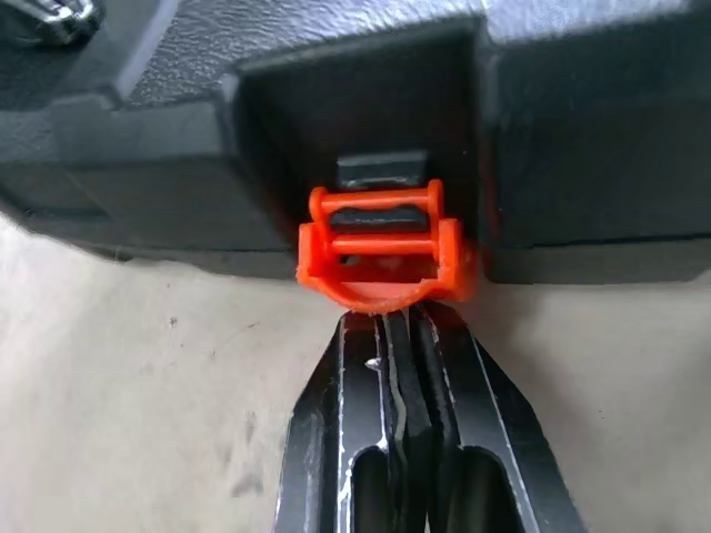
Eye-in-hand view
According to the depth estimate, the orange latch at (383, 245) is 2.9 inches from the camera.
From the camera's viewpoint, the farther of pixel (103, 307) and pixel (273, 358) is pixel (103, 307).
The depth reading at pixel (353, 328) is 3.1 inches.
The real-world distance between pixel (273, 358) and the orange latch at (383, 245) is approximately 2.4 inches.
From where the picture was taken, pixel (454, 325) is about 3.1 inches away.
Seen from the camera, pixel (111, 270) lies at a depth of 6.2 inches.
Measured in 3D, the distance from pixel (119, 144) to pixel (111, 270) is 3.9 inches.
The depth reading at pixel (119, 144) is 2.9 inches.
